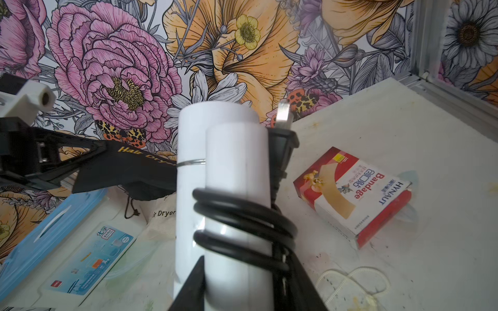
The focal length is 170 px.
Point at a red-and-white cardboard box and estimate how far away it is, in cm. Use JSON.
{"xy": [357, 197], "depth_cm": 26.1}
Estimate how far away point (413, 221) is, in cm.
24.5
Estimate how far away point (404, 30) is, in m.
0.403
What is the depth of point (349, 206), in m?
0.258
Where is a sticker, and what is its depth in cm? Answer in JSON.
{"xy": [92, 259], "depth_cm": 47.3}
